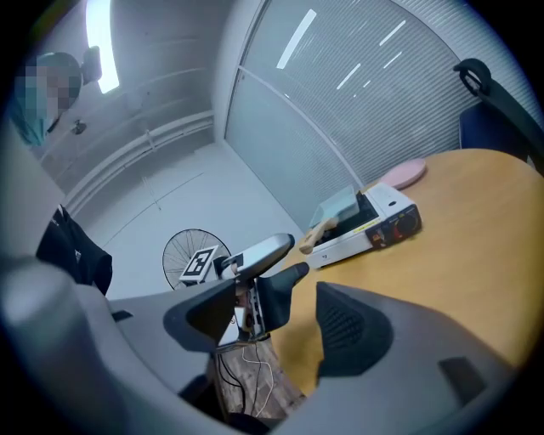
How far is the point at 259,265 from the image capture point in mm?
144

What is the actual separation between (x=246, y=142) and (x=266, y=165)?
0.404 m

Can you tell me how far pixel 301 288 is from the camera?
38.4 centimetres

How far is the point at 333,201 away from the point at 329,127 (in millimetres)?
714

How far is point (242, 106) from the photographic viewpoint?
1.154 m

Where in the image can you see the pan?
(336, 208)

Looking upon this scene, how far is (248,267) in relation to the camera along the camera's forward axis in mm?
142

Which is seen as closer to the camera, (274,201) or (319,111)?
(319,111)

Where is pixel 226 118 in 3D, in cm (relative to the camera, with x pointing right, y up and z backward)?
(-61.3, 131.5, -140.4)

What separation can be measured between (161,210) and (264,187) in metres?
1.491

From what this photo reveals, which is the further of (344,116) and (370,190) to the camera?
(344,116)

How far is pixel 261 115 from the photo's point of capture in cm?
109.3

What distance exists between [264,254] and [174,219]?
1.791 metres

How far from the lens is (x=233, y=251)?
1540 millimetres

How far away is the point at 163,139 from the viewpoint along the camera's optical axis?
1.276 m

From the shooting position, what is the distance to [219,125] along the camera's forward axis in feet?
5.152

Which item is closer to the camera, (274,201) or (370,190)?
(370,190)

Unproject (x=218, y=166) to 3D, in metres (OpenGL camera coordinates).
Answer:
(-0.820, 0.772, -1.801)

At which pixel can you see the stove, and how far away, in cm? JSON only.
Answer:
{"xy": [374, 230], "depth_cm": 25.6}
